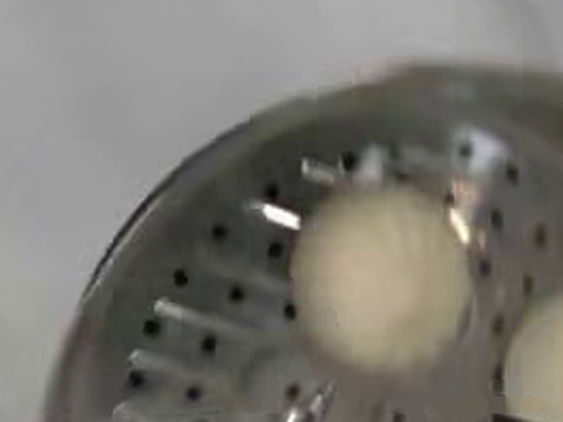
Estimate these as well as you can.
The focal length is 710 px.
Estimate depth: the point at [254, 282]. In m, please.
0.301 m.

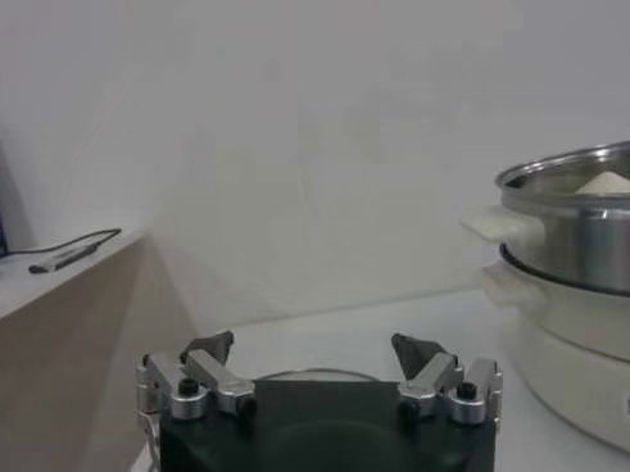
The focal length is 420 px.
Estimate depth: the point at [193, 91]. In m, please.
0.661 m.

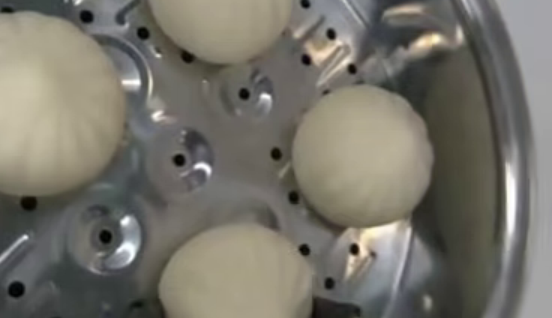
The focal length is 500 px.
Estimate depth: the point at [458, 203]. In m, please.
0.260 m.

